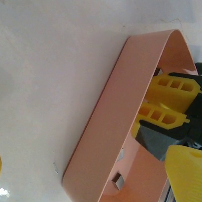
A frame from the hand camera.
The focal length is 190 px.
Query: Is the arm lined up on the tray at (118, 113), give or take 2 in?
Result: Yes
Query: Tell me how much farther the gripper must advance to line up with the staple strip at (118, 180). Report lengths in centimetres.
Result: 8.4 cm
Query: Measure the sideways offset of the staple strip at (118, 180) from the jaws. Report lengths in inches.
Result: Right: 1.7 in
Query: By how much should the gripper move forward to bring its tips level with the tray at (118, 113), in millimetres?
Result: 60 mm
